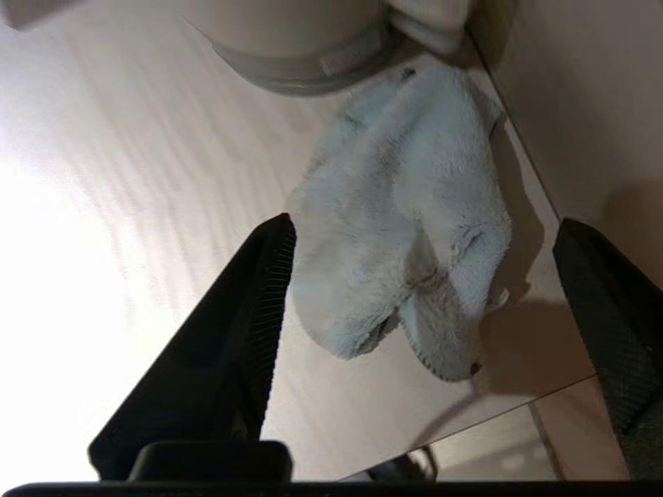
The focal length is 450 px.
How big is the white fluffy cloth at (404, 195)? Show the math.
True span: about 16.5 cm
Edge pixels: (371, 349), (432, 65)
Span in pixels = sqrt((432 - 371)^2 + (349 - 65)^2) = 290 px
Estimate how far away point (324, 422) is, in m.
0.279
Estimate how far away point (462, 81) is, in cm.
22.0
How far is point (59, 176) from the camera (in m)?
0.308
